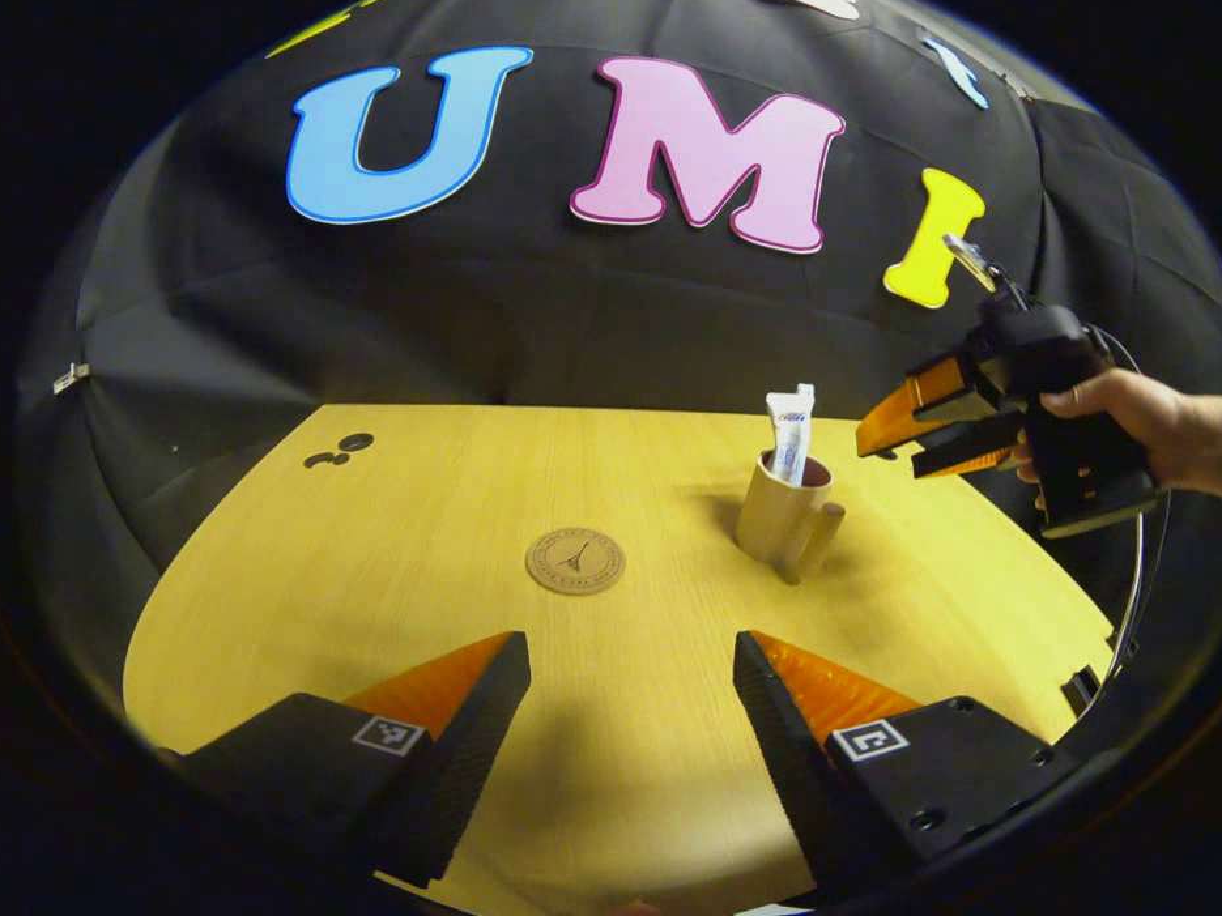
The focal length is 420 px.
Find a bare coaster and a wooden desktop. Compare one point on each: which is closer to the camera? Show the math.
Bare coaster: pixel (575, 558), depth ≈ 36.8 cm
Wooden desktop: pixel (352, 588), depth ≈ 28.5 cm
Comparison: 28.5 < 36.8
Closer: wooden desktop
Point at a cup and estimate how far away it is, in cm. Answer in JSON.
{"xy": [780, 514], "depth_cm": 36.2}
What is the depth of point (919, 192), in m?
0.436
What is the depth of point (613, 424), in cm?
61.4
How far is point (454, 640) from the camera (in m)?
0.267
